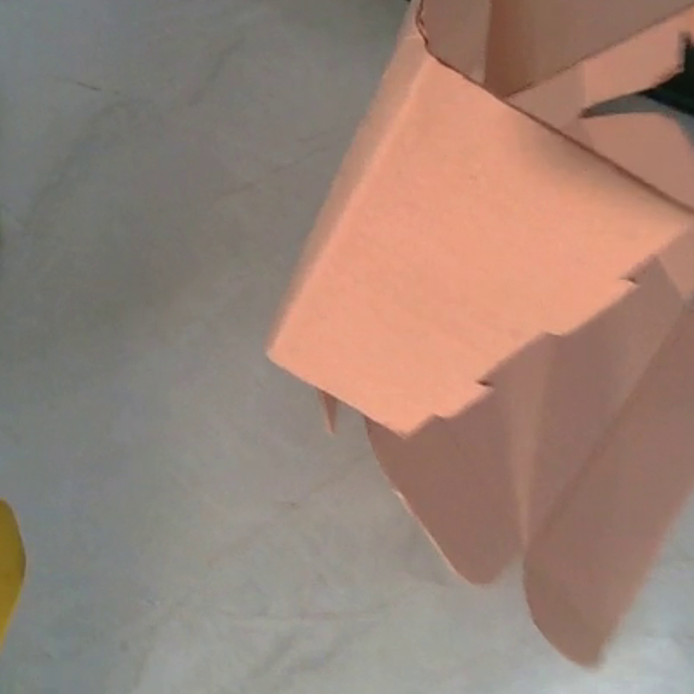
(1) Would you need to slide right to line up with the box near (485, 263)? Return a boolean.
Solution: True
